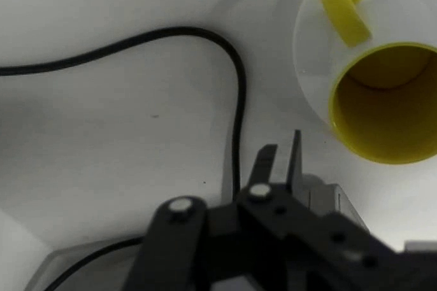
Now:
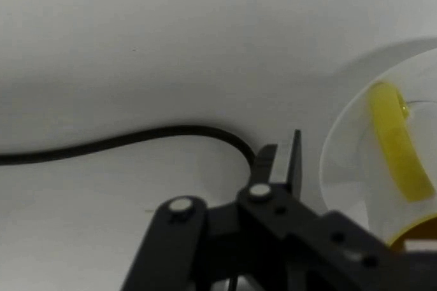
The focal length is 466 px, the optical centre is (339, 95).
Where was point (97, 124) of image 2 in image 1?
[101, 29]
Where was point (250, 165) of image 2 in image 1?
[235, 62]
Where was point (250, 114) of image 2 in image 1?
[230, 12]
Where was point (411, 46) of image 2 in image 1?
out of view
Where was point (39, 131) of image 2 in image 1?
[55, 39]
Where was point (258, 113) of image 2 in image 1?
[237, 11]
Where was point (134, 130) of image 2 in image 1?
[132, 34]
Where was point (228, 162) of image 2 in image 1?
[217, 63]
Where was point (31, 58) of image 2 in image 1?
out of view
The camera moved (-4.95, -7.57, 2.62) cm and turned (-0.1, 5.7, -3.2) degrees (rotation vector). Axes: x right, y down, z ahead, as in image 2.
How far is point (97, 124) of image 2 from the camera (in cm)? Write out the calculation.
In image 1: (101, 29)
Lens distortion: small
Without the rotation = (101, 29) rotated by (0.1, -5.7, 3.2) degrees = (44, 9)
Shift in y = 9 - 124 = -115 px
Pixels from centre = 9 - 95 = -86 px
Depth = (focal length * move down - pixels from centre * move ahead) / shift = (466 * (-7.57) - (-86) * 2.62) / (-115) = (-3527.62 - (-225.32)) / (-115) = -3302.3 / (-115) = 28.7 cm
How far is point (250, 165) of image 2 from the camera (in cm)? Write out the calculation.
In image 1: (235, 62)
Lens distortion: small
Without the rotation = (235, 62) rotated by (0.1, -5.7, 3.2) degrees = (187, 53)
Shift in y = 53 - 165 = -112 px
Pixels from centre = 53 - 95 = -42 px
Depth = (focal length * move down - pixels from centre * move ahead) / shift = (466 * (-7.57) - (-42) * 2.62) / (-112) = (-3527.62 - (-110.04)) / (-112) = -3417.58 / (-112) = 30.5 cm
